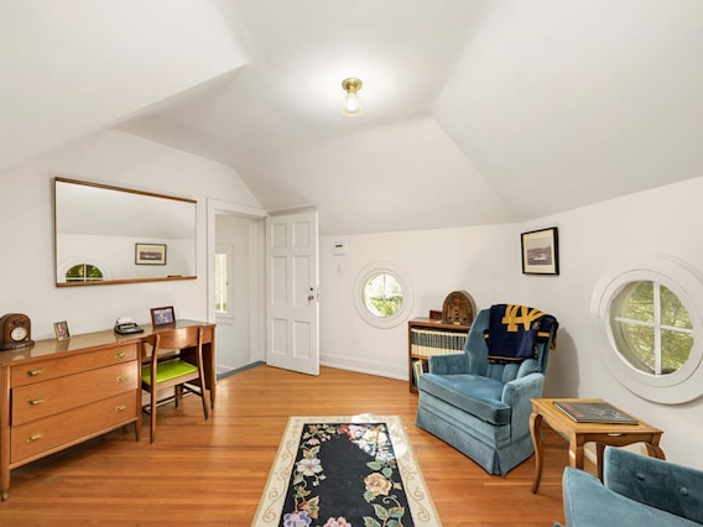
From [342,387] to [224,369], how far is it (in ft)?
7.37

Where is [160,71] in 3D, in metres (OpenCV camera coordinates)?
(-0.99, -1.00, 1.60)

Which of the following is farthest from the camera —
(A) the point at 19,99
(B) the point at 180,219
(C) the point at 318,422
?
(B) the point at 180,219

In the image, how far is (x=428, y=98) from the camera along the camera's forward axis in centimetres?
218

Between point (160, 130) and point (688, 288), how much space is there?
3.63 m

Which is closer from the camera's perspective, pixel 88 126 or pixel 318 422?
pixel 88 126

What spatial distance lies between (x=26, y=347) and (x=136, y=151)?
1748 mm

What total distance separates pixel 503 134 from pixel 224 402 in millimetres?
3219

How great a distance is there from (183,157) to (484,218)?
10.2 ft

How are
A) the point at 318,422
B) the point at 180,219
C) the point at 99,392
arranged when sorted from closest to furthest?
1. the point at 99,392
2. the point at 318,422
3. the point at 180,219

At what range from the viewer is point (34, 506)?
5.36 ft

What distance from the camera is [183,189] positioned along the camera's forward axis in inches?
124

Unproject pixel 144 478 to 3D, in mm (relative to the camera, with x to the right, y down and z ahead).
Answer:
(-1266, 1309, 1876)

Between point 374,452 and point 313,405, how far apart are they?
906 mm

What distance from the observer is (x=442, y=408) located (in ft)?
7.57

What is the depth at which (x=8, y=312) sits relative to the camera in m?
2.04

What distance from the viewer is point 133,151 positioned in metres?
2.74

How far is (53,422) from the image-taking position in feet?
6.07

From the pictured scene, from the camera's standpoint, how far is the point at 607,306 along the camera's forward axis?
78.3 inches

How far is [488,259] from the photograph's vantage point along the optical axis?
331cm

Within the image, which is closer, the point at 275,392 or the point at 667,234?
the point at 667,234

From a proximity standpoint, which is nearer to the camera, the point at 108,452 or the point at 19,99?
the point at 19,99

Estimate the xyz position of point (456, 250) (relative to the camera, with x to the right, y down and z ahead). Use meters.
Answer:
(1.14, -0.14, 3.47)
